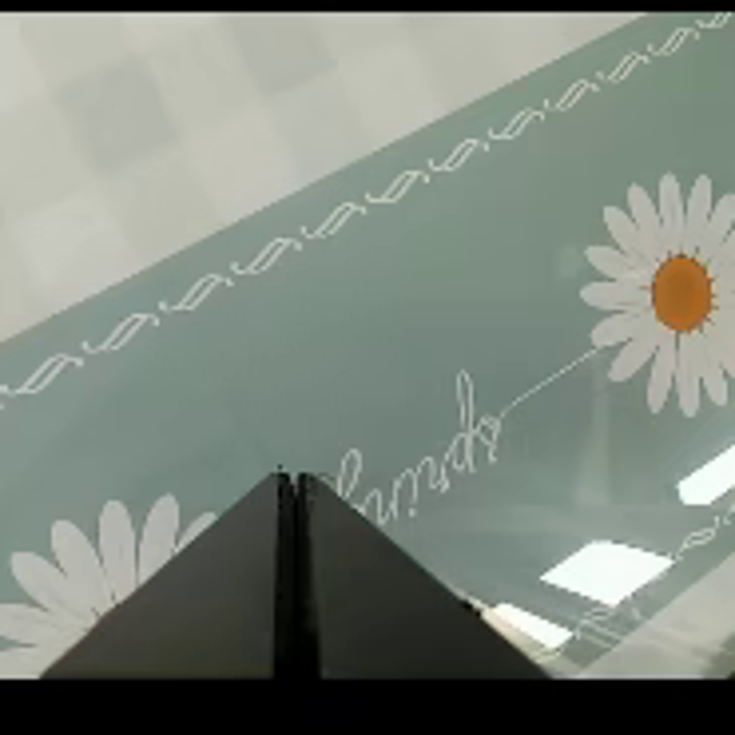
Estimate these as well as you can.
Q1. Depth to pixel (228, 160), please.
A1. I'd say 39.0 centimeters.

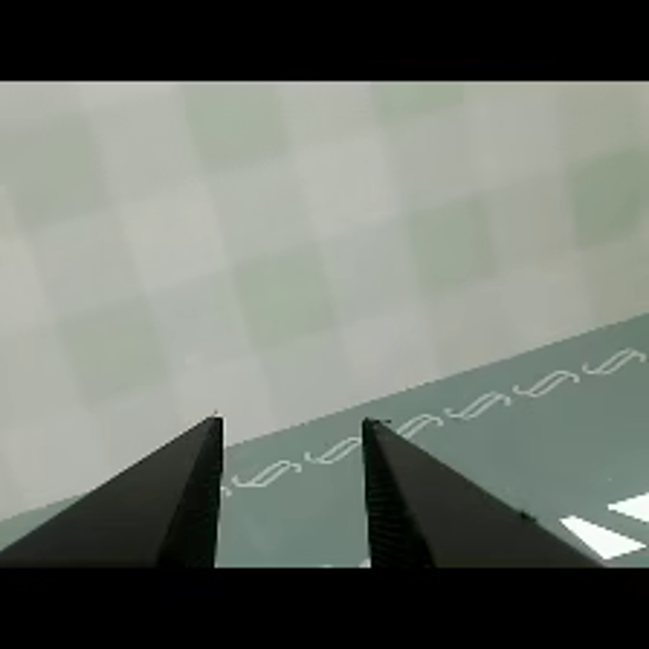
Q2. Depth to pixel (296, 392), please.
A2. I'd say 31.6 centimeters.

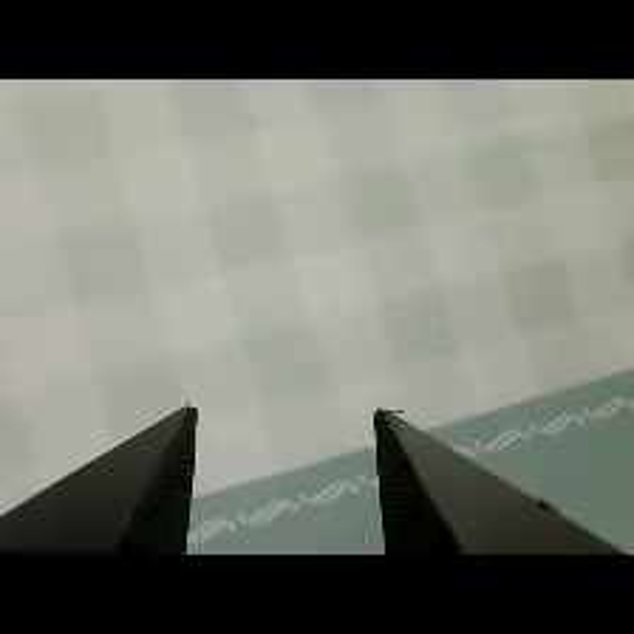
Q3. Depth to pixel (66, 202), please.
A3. I'd say 35.7 centimeters.

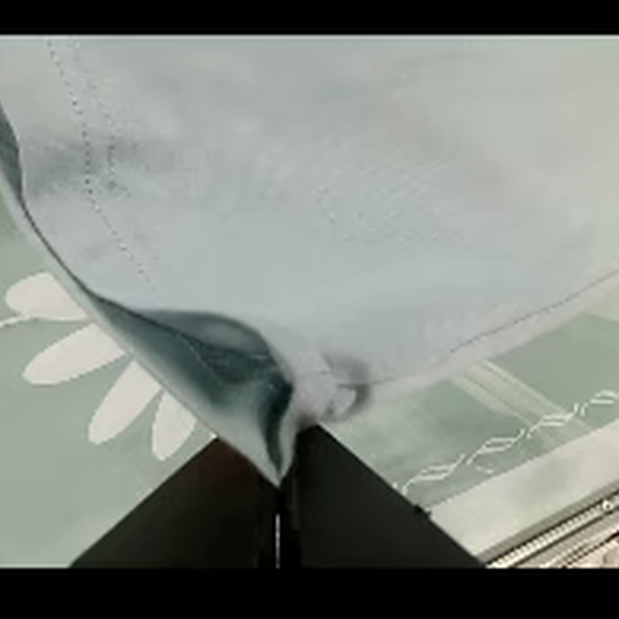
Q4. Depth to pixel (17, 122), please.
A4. I'd say 16.3 centimeters.

